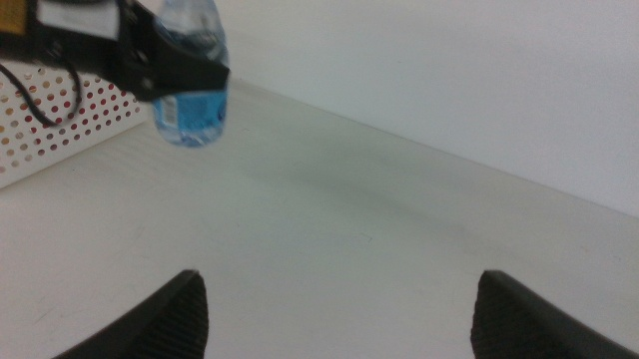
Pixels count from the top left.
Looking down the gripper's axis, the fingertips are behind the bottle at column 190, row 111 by 10in.
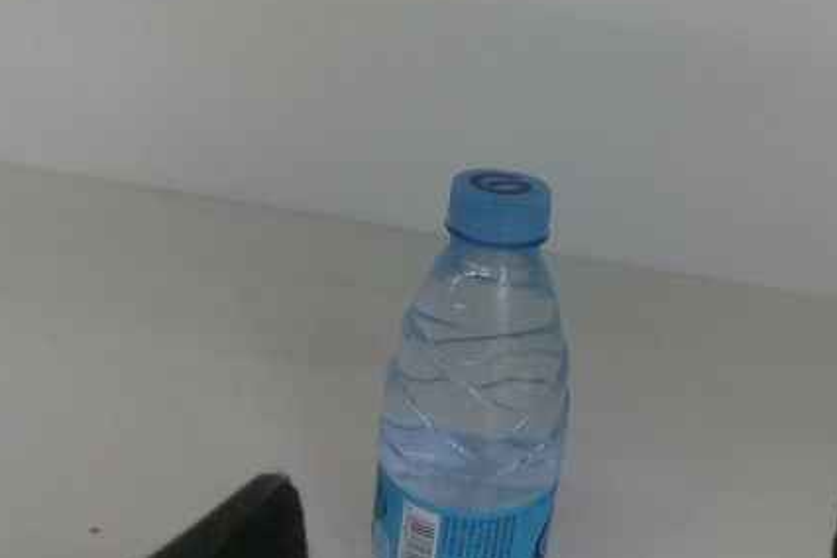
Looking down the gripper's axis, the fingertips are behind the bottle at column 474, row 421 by 6in.
